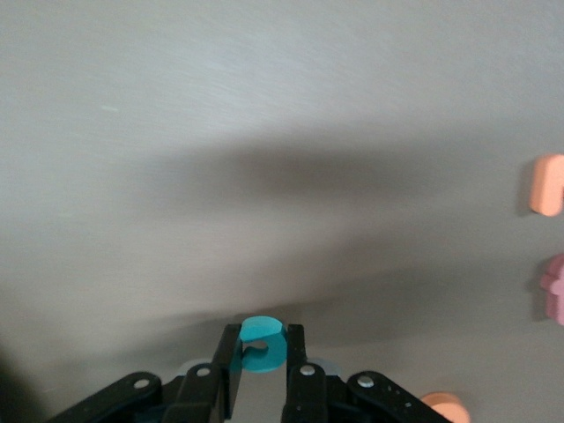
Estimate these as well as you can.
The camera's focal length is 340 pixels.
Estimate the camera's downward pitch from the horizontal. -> 77°
